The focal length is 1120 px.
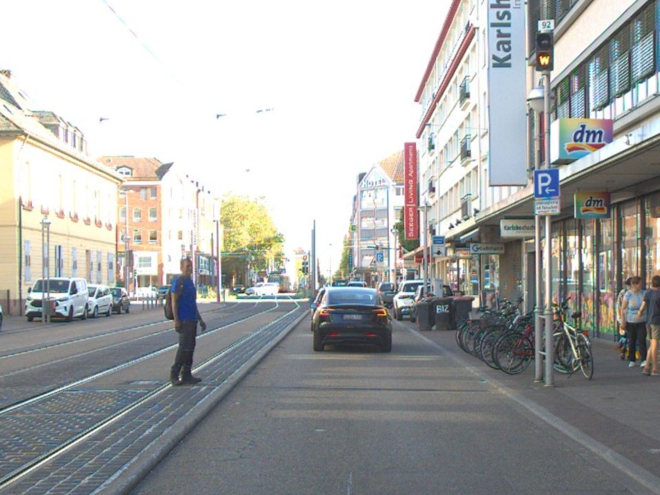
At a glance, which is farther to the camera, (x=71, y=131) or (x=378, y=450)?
(x=71, y=131)

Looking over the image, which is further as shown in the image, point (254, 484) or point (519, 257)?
point (519, 257)

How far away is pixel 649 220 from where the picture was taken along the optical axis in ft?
88.2

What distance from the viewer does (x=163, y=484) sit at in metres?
8.86

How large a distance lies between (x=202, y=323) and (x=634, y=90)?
12535 millimetres

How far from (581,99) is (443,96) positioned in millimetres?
40470

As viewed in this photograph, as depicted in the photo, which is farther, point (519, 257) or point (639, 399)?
point (519, 257)

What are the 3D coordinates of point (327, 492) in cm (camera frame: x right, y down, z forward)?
(-2, 176, 844)

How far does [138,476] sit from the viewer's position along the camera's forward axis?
877 centimetres

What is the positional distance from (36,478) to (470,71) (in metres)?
49.1

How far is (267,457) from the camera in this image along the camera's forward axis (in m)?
10.1

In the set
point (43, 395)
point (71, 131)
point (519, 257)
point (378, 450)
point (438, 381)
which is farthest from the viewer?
point (71, 131)

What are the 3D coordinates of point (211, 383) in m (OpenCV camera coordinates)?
(-1.81, 1.99, 17.31)

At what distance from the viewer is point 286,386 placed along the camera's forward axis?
17335mm

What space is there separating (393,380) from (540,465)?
868 centimetres

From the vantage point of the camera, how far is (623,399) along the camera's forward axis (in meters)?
14.8

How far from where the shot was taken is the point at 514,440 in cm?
1139

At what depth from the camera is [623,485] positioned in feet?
29.3

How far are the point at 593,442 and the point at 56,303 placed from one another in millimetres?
42606

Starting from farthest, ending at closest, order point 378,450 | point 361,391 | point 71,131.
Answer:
1. point 71,131
2. point 361,391
3. point 378,450

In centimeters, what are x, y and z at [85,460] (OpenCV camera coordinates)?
(-209, 173, 963)

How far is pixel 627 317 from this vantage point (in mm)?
19565

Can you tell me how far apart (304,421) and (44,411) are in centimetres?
321
